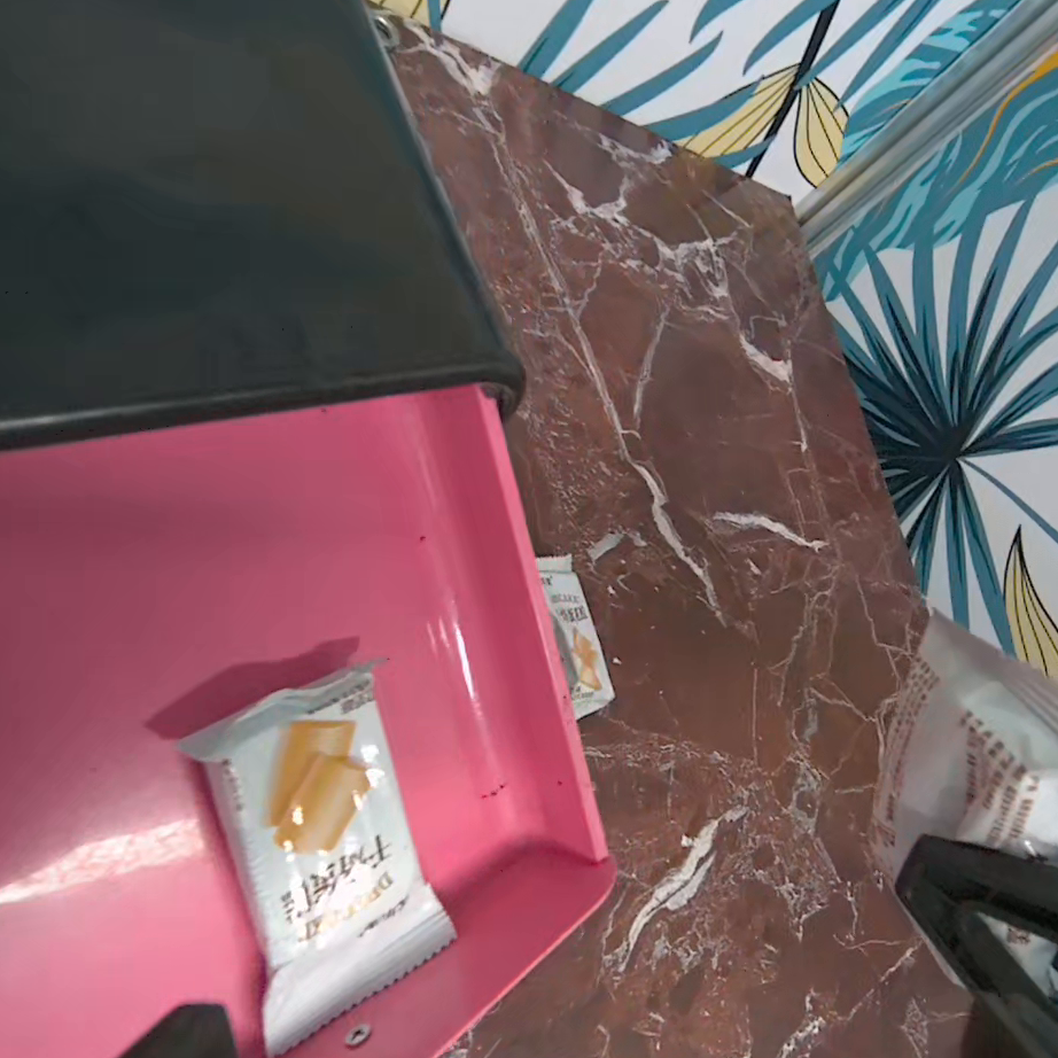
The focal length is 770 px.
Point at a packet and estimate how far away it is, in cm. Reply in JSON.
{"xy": [342, 905], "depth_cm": 20.0}
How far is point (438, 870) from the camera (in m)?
0.239
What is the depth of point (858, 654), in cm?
59.1
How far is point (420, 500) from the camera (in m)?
0.232
